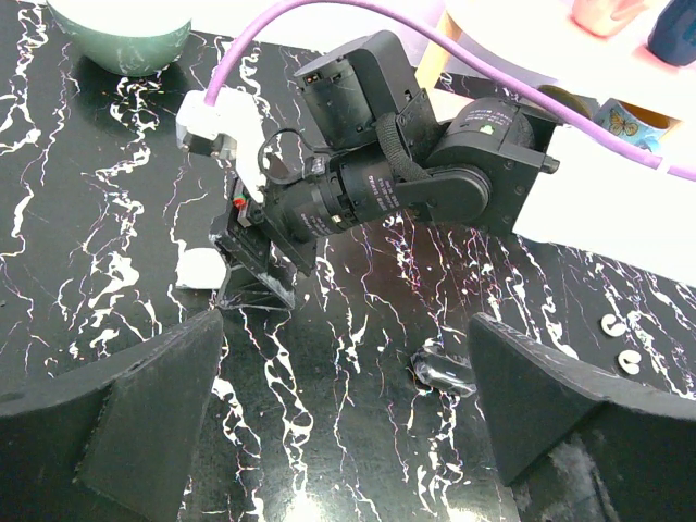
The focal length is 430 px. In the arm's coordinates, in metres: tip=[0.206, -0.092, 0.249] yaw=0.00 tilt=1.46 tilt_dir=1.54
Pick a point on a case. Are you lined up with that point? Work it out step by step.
Case: at (198, 269)
Where the gripper would land, going straight down: (263, 449)
Gap right in the image ~ -0.081 m
Gap up in the image ~ 0.153 m
Image right, in the arm's axes = (cos(yaw), sin(yaw)) = (cos(0.00), sin(0.00)) = (1.000, 0.000)
Image up, in the arm's axes = (-sin(yaw), cos(yaw)) = (0.000, 1.000)
Move = gap right * image right + gap up * image up = -0.081 * (1.000, 0.000) + 0.153 * (0.000, 1.000) = (-0.081, 0.153) m
Goal = tip + move = (0.206, -0.092) + (-0.081, 0.153) = (0.125, 0.061) m
Distance to move = sqrt((-0.081)**2 + 0.153**2) = 0.173 m
Lined up (within 0.02 m)? 0.173 >= 0.02, so no
